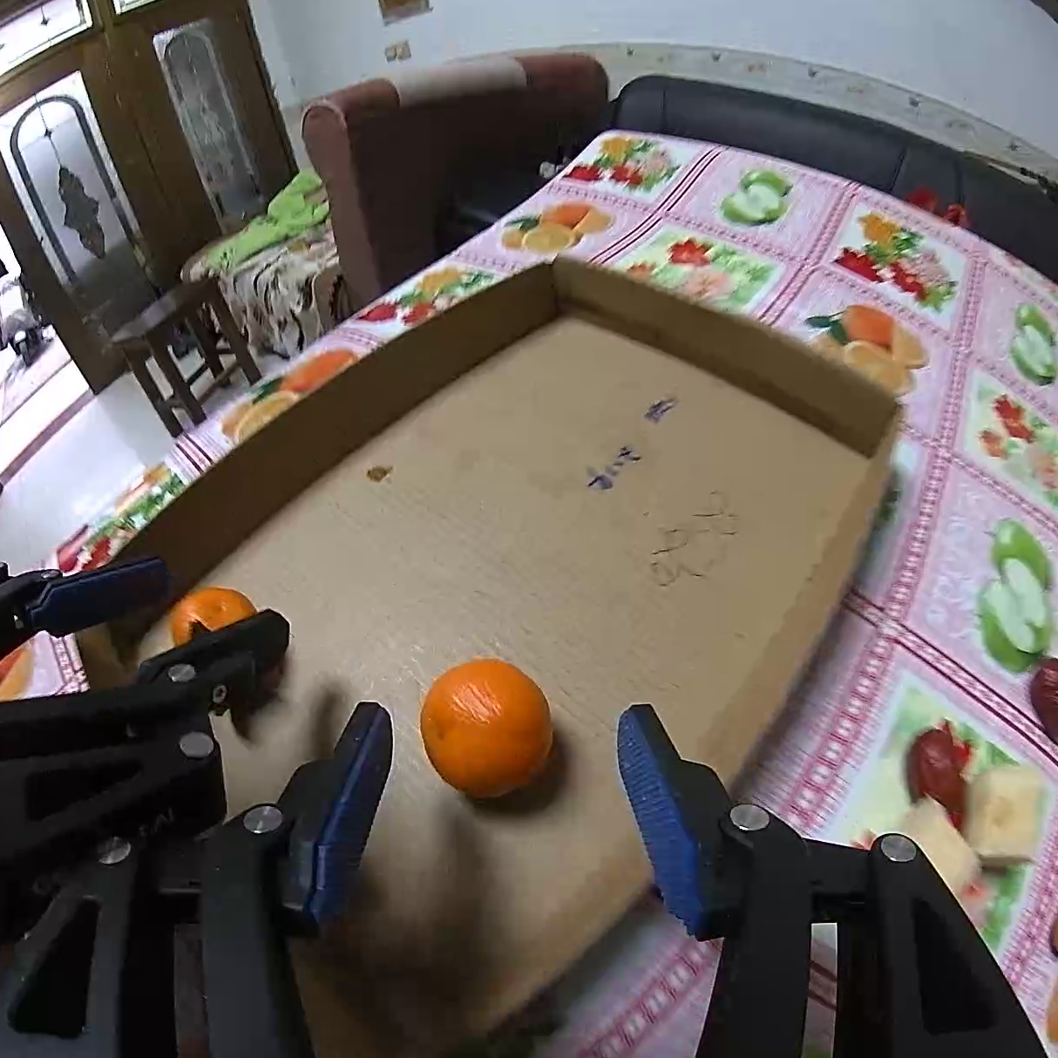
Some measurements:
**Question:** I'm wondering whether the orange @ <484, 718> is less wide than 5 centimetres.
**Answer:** yes

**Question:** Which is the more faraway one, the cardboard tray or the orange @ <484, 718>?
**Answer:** the cardboard tray

